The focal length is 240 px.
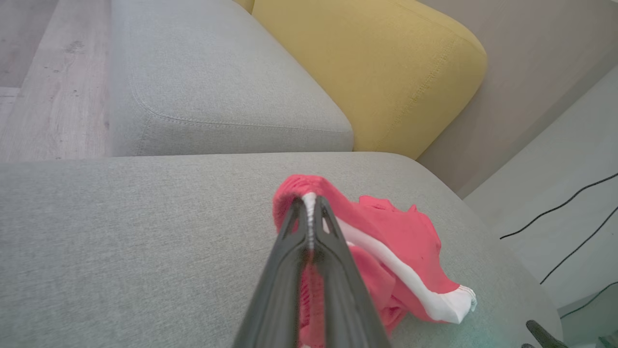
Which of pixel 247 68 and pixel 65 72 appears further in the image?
pixel 65 72

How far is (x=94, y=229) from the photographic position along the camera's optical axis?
0.193m

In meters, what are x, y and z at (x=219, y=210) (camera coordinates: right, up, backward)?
(-0.096, -0.028, -0.255)

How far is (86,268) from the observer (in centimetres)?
17.1

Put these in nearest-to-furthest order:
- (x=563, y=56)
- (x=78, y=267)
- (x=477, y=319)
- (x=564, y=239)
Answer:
(x=78, y=267) → (x=477, y=319) → (x=563, y=56) → (x=564, y=239)

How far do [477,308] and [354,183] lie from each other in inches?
9.69

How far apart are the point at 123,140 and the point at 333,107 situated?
53.0 cm

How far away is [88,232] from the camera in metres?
0.190

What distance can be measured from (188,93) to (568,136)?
1.110 metres

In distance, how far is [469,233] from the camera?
17.74 inches

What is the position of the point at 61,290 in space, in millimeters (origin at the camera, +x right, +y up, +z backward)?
(-173, -74, -155)

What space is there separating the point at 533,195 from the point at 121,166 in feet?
4.048

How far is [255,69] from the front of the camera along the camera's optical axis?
60.1 centimetres

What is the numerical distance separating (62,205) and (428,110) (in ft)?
2.520

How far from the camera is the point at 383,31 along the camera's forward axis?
662 millimetres

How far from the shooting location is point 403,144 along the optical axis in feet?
2.436

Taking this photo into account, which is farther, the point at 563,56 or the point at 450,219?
the point at 563,56

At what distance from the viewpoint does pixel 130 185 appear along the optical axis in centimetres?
24.1

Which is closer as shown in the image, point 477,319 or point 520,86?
point 477,319

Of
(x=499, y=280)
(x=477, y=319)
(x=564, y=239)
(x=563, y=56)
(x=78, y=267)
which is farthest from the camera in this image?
(x=564, y=239)

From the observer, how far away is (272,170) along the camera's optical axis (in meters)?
0.348

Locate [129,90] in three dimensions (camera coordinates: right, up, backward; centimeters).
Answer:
(-32.9, 17.2, -42.1)

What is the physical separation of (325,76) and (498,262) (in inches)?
28.85
